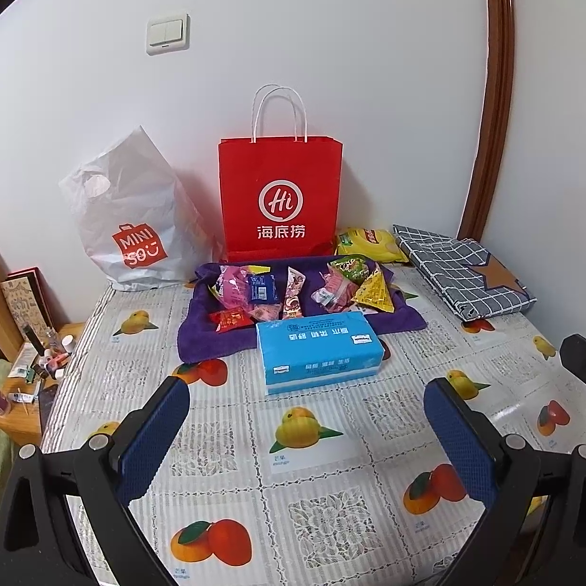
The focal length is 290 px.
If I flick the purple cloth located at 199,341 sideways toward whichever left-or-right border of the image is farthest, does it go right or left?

right

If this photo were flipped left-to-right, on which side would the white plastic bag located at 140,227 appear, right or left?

right

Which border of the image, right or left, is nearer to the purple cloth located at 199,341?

left

